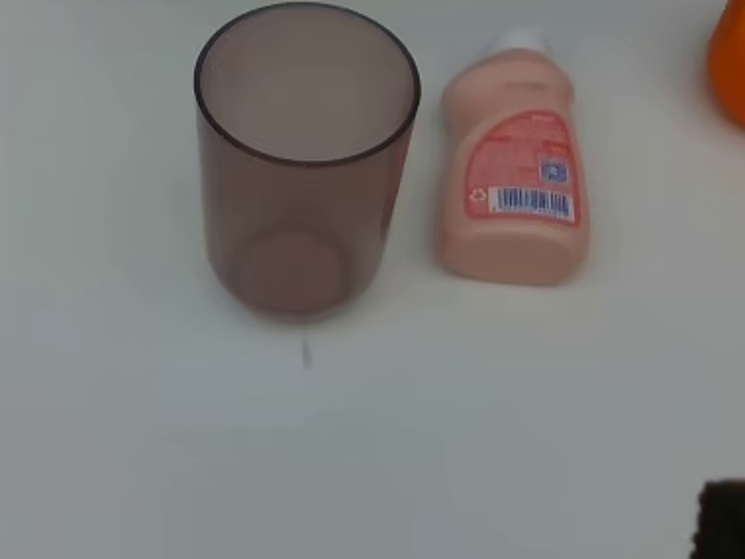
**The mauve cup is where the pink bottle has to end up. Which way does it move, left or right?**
Left.

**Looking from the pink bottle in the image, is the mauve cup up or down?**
Up.

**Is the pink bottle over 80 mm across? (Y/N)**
N.

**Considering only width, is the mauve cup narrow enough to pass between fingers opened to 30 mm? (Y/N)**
N.

